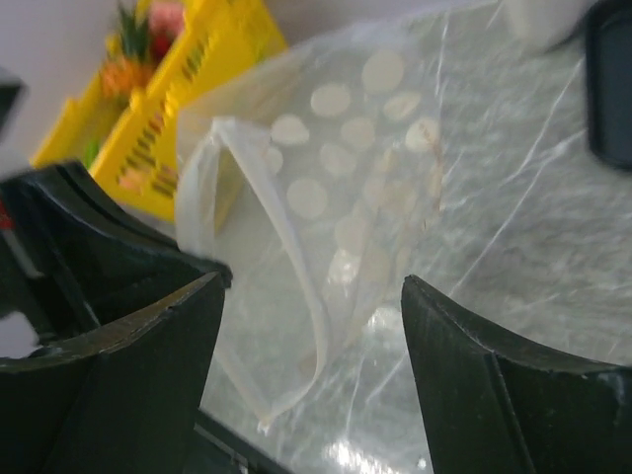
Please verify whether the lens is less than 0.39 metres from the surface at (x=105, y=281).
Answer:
yes
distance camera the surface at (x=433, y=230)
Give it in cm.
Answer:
46.6 centimetres
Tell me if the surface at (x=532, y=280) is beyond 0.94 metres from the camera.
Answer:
no
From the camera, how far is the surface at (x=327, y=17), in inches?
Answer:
29.0 inches
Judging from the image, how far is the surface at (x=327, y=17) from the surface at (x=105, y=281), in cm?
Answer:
69.0 centimetres
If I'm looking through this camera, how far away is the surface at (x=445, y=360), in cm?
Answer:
9.6 centimetres
